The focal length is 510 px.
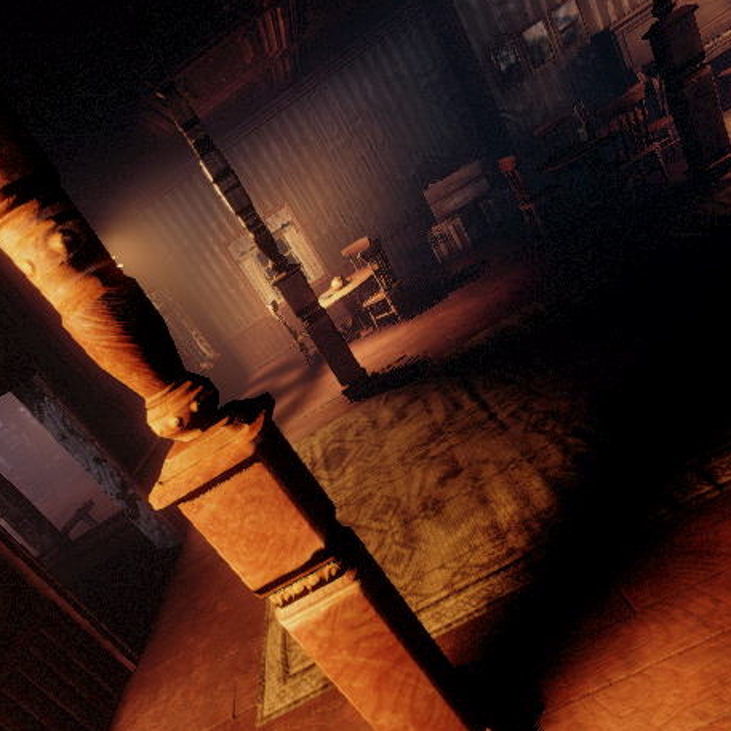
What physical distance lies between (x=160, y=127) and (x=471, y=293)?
15.4ft

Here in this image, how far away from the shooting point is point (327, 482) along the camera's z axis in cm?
457

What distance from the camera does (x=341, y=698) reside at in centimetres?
246

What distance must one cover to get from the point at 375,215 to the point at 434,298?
323 centimetres

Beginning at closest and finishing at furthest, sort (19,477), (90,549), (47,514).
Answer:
1. (90,549)
2. (47,514)
3. (19,477)

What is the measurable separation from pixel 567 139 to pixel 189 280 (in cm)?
734

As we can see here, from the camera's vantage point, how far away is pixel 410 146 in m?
10.2

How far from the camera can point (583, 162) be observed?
801 cm

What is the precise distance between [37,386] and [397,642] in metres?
4.45

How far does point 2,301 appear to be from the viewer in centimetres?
492

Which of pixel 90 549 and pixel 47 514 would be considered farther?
pixel 47 514

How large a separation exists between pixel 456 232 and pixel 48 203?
8.69 metres

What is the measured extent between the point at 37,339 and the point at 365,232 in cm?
682

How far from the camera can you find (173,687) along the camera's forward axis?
3210mm

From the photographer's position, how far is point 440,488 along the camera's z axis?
3.55 metres

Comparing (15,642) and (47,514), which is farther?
(47,514)

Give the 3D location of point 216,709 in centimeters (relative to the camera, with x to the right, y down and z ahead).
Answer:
(-89, 206, 283)

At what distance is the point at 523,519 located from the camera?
113 inches

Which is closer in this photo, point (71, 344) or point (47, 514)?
point (71, 344)

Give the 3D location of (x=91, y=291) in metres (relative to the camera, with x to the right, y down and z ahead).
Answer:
(-0.68, -0.18, 1.26)

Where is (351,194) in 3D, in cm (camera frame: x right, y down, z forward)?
(-31, -326, 1034)

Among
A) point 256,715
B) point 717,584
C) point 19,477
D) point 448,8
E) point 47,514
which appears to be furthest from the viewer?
point 19,477

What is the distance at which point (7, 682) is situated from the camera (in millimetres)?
2771
